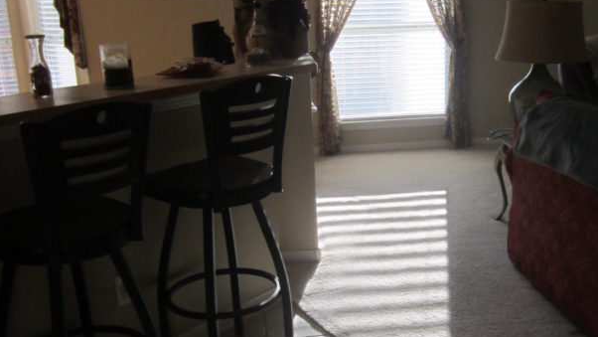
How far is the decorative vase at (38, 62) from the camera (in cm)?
202.0
